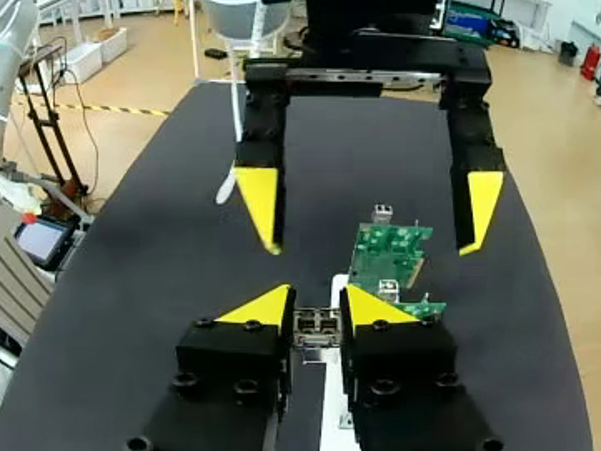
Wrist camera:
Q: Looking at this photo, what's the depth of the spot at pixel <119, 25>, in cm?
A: I'd estimate 350.6cm.
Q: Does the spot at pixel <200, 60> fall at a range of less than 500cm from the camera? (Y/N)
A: Y.
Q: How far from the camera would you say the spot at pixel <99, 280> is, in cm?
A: Close to 41.0cm.
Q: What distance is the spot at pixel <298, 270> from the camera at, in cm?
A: Roughly 43.9cm.
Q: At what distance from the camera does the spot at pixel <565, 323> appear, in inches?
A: Approximately 14.1in.
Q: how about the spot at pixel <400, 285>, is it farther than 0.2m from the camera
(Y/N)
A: Y.
